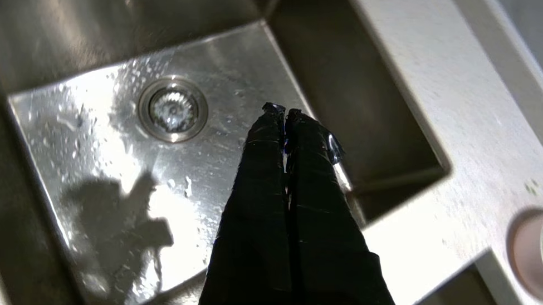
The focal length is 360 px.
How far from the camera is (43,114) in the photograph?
1.740ft

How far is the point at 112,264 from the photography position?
0.521 meters

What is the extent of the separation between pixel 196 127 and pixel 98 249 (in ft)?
0.799

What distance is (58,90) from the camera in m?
0.546

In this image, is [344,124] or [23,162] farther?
[344,124]

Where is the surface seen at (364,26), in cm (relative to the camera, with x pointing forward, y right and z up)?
(51.4, 12.8, 17.5)

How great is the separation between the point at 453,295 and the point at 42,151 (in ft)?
2.177

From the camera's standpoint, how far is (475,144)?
50.4 cm

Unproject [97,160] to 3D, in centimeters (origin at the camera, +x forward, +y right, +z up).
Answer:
(54.6, -27.1, -1.3)

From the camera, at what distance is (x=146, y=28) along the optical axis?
546 millimetres

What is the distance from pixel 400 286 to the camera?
414 mm

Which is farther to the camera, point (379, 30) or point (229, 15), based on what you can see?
point (229, 15)

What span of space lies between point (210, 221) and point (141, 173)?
13.4 centimetres

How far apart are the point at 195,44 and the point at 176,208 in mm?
292

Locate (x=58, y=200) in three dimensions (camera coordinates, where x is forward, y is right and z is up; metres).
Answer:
(0.514, -0.314, -0.070)

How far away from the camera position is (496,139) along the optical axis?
0.518 metres

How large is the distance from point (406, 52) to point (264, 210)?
1.590ft

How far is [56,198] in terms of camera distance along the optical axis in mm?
514

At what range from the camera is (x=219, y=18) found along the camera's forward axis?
2.040 feet

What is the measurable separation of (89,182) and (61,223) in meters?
0.070
